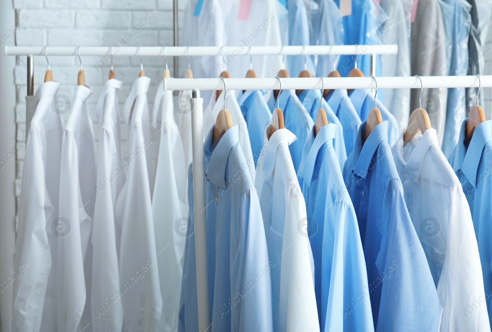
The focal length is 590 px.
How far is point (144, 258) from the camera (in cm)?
163.7
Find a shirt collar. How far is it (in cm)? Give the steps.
Pixel: (220, 155)
Opposite edges: (212, 182), (232, 126)
Apparent size = √((232 − 212)² + (182 − 126)²) = 59 px
Real size ≈ 14.0 cm
Depth = focal length × real size ÷ apparent size = 590 × 14.0 ÷ 59 = 140.0 cm
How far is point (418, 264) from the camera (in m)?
1.220
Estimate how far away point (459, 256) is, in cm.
123.2
